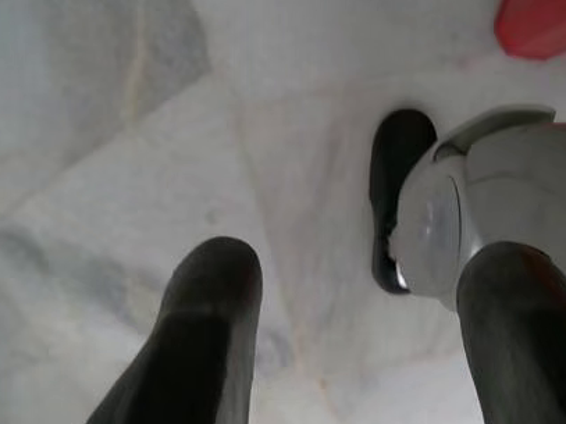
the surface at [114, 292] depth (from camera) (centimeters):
66.4
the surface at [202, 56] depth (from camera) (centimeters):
61.4
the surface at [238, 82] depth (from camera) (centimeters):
61.4
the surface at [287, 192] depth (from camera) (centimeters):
62.7
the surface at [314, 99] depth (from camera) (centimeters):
61.0
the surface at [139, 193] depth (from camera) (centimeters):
64.2
